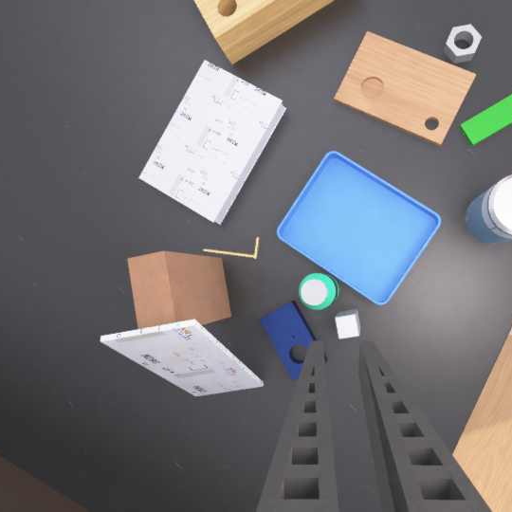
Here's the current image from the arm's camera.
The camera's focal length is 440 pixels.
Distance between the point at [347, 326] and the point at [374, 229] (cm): 15
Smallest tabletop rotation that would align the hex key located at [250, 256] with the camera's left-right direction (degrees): 8
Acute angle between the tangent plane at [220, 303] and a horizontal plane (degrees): 90
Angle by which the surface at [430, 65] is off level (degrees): 0
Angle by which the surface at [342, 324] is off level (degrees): 0
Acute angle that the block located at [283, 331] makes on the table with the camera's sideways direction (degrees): 61
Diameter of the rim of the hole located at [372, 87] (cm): 3
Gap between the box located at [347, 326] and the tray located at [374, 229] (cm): 2
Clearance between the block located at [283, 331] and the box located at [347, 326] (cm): 4
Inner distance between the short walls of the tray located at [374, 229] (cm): 17
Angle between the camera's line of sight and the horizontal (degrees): 75
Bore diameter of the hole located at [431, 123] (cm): 2
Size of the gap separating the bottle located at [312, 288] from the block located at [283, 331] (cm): 2
